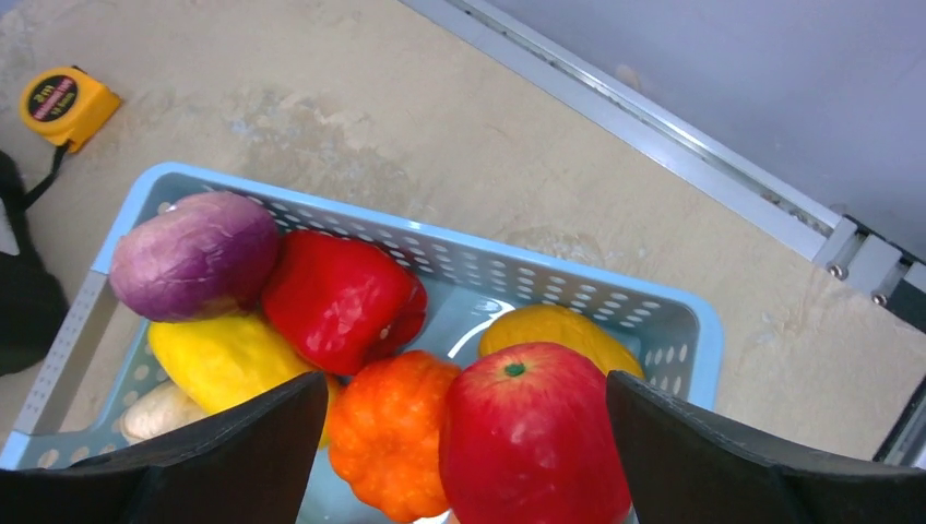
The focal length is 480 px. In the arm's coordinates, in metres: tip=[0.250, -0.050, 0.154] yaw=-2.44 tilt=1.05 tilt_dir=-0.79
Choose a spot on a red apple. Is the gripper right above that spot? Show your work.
Red apple: pixel (536, 442)
Where the gripper would land: (474, 389)
Error right in the image ≈ 0.021 m
Error up in the image ≈ -0.018 m
Image right, in the arm's axes = (cos(yaw), sin(yaw)) = (cos(-2.44), sin(-2.44)) = (-0.764, -0.645)
Image up, in the arm's axes = (-sin(yaw), cos(yaw)) = (0.645, -0.764)
Move = error right × image right + error up × image up = 0.021 × (-0.764, -0.645) + (-0.018) × (0.645, -0.764) = (-0.028, 0.000) m
Goal = tip + move = (0.250, -0.050) + (-0.028, 0.000) = (0.222, -0.050) m
Distance to move = √((-0.028)² + 0.000²) = 0.028 m
Lined up (within 0.02 m)? 0.028 ≥ 0.02, so no
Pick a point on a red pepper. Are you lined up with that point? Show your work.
Red pepper: pixel (337, 298)
Where the gripper would land: (474, 389)
Error right in the image ≈ -0.074 m
Error up in the image ≈ 0.048 m
Image right, in the arm's axes = (cos(yaw), sin(yaw)) = (cos(-2.44), sin(-2.44)) = (-0.764, -0.645)
Image up, in the arm's axes = (-sin(yaw), cos(yaw)) = (0.645, -0.764)
Move = error right × image right + error up × image up = -0.074 × (-0.764, -0.645) + 0.048 × (0.645, -0.764) = (0.087, 0.011) m
Goal = tip + move = (0.250, -0.050) + (0.087, 0.011) = (0.337, -0.039) m
Distance to move = √(0.087² + 0.011²) = 0.088 m
Lined up (within 0.02 m)? 0.088 ≥ 0.02, so no
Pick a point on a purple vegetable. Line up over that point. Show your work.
Purple vegetable: pixel (197, 254)
Where the gripper would land: (474, 389)
Error right in the image ≈ -0.121 m
Error up in the image ≈ 0.058 m
Image right, in the arm's axes = (cos(yaw), sin(yaw)) = (cos(-2.44), sin(-2.44)) = (-0.764, -0.645)
Image up, in the arm's axes = (-sin(yaw), cos(yaw)) = (0.645, -0.764)
Move = error right × image right + error up × image up = -0.121 × (-0.764, -0.645) + 0.058 × (0.645, -0.764) = (0.130, 0.034) m
Goal = tip + move = (0.250, -0.050) + (0.130, 0.034) = (0.380, -0.016) m
Distance to move = √(0.130² + 0.034²) = 0.134 m
Lined up before moving (within 0.02 m)? 0.134 ≥ 0.02, so no
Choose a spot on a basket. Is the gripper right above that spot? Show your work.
Basket: pixel (436, 234)
Where the gripper would land: (474, 389)
Error right in the image ≈ -0.020 m
Error up in the image ≈ 0.072 m
Image right, in the arm's axes = (cos(yaw), sin(yaw)) = (cos(-2.44), sin(-2.44)) = (-0.764, -0.645)
Image up, in the arm's axes = (-sin(yaw), cos(yaw)) = (0.645, -0.764)
Move = error right × image right + error up × image up = -0.020 × (-0.764, -0.645) + 0.072 × (0.645, -0.764) = (0.062, -0.042) m
Goal = tip + move = (0.250, -0.050) + (0.062, -0.042) = (0.312, -0.092) m
Distance to move = √(0.062² + (-0.042)²) = 0.075 m
Lined up (within 0.02 m)? 0.075 ≥ 0.02, so no
